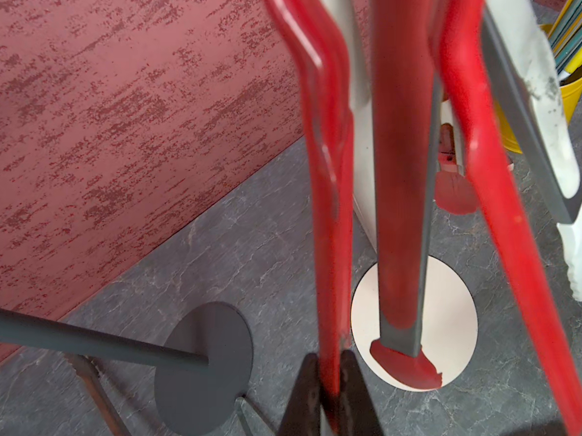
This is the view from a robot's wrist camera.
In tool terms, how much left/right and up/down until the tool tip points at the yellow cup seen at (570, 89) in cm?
right by 25.2 centimetres and up by 1.1 centimetres
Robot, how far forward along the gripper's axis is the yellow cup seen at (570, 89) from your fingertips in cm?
28.5 centimetres
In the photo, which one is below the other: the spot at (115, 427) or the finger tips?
the spot at (115, 427)
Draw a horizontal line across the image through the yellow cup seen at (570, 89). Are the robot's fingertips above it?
no
